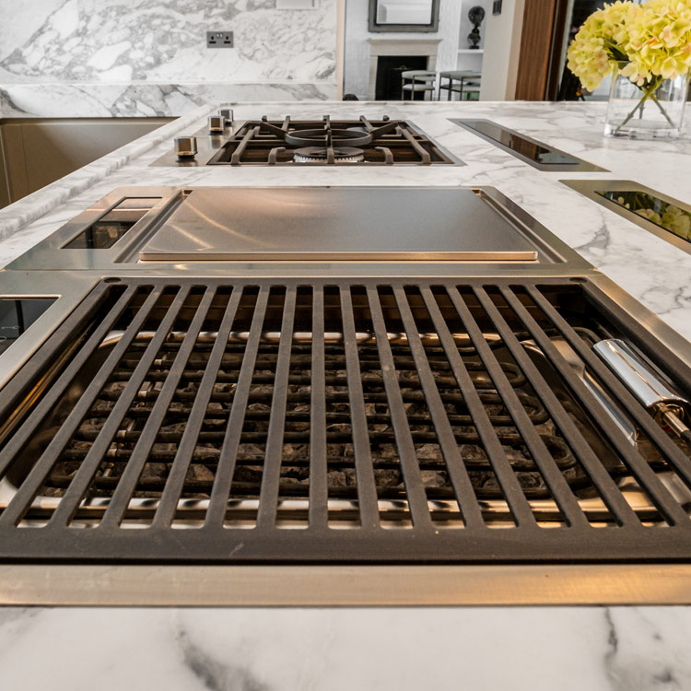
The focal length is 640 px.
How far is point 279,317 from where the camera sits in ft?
1.82

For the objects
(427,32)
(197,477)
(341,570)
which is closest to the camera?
(341,570)

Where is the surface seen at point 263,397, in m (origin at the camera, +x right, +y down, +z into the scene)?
(-0.05, 0.03, 0.39)

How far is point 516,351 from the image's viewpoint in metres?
0.42

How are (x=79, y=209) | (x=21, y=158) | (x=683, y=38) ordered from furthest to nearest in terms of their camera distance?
(x=21, y=158) → (x=683, y=38) → (x=79, y=209)

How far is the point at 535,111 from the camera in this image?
1.81 meters

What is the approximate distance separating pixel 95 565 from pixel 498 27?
4.22 m

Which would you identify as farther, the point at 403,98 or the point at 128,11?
the point at 403,98

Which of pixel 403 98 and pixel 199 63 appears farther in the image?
pixel 403 98

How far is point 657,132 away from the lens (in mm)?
1332

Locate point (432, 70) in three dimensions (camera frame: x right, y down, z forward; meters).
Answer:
(1.10, -3.46, 8.07)

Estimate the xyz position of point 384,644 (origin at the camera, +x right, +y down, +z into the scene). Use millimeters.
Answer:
(14, 109, 234)

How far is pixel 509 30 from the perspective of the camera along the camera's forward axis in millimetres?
3590

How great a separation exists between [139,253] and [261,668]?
1.58 feet

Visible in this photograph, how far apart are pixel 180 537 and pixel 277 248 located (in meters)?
0.40

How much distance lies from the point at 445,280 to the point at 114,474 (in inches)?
12.1

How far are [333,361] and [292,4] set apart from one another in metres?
2.88

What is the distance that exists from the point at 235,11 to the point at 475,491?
3.02m

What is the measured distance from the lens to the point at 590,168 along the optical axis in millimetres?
1053

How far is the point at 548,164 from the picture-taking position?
1.05 m

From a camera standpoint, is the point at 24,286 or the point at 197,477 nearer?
the point at 197,477

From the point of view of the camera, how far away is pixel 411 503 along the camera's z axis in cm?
29

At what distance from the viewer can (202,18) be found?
285cm
